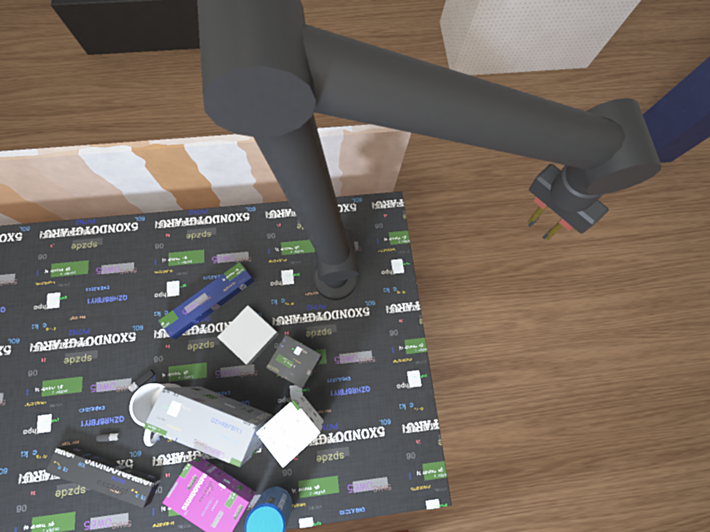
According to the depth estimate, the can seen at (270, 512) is 26.8 inches from the camera.
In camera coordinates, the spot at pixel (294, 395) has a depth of 33.4 inches.
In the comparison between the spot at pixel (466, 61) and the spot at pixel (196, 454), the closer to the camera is the spot at pixel (196, 454).
